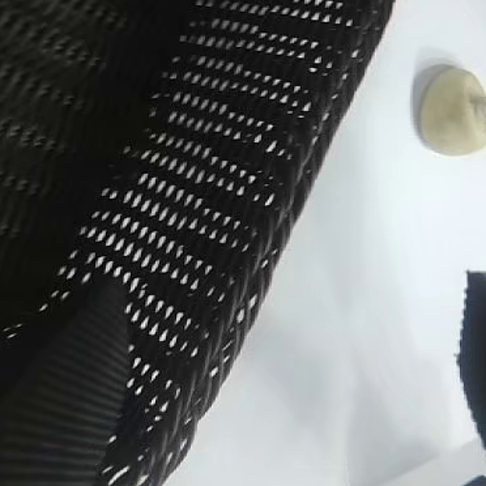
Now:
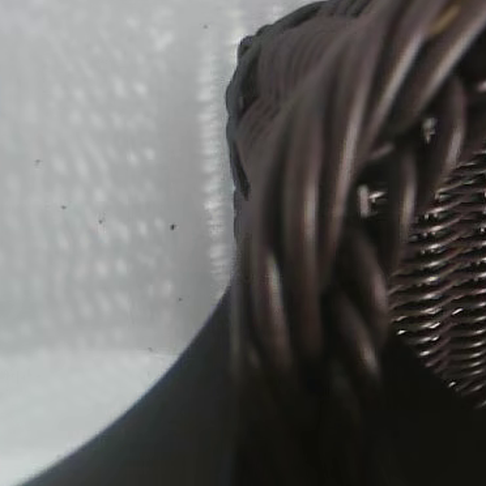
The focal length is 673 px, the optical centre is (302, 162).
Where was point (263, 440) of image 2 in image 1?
moved
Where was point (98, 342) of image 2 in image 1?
out of view
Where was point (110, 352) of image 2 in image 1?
out of view
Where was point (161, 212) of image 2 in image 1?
out of view
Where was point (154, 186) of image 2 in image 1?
out of view
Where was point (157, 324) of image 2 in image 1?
out of view
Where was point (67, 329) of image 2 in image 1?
out of view
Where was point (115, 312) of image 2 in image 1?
out of view
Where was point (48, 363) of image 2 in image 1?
out of view
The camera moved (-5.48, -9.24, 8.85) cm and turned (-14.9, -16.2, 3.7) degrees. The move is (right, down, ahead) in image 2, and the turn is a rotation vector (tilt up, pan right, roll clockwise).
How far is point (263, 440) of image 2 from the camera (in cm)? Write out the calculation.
Match in image 1: it moved, so can't triangulate
Depth ≈ 6.9 cm
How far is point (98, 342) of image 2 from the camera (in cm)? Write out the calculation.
Match in image 1: out of view, so can't triangulate
Depth ≈ 18.6 cm
